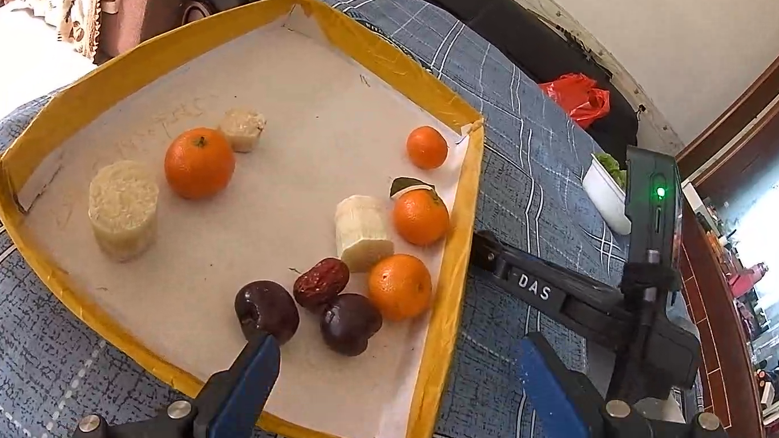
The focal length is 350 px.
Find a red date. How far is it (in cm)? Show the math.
Position in the image: (321, 280)
Edge pixels: (310, 268), (334, 299)
Span in the image = sqrt((334 - 310)**2 + (299 - 268)**2) = 39 px
Physical span ~ 1.9 cm
Distance from the camera = focal length * physical span / span in the image = 350 * 1.9 / 39 = 17.1 cm
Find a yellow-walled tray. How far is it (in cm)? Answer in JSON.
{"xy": [460, 255], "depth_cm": 20.1}
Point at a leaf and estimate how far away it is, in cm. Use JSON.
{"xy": [408, 186], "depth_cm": 23.1}
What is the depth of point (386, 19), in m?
0.47
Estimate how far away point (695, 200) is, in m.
1.10
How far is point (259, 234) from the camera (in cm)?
17.5
